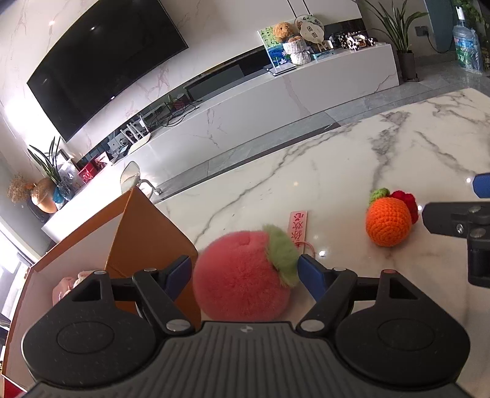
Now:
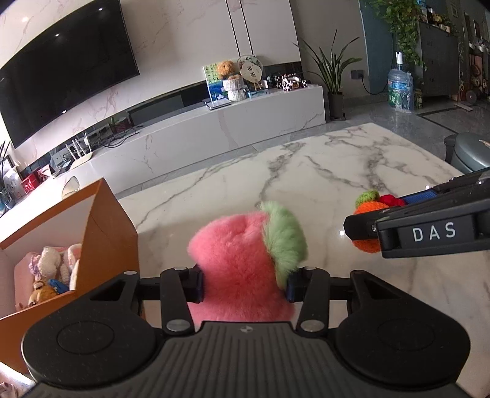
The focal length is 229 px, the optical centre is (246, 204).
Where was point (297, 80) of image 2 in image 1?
[363, 38]
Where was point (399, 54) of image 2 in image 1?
[459, 8]
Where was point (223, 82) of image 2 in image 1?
[283, 45]
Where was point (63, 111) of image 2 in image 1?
[112, 97]
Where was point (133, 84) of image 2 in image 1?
[183, 59]
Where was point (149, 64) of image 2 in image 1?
[197, 37]
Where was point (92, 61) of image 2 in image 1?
[133, 43]
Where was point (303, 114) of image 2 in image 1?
[375, 75]
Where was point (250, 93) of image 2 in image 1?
[315, 55]
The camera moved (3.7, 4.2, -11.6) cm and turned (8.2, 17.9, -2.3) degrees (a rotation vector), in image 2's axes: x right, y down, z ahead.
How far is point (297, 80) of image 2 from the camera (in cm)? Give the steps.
In image 1: (363, 38)
Lens distortion: too large to triangulate
Depth ≈ 141.9 cm
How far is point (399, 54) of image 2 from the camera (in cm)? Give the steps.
In image 1: (459, 8)
Lens distortion: too large to triangulate
Depth ≈ 137.9 cm
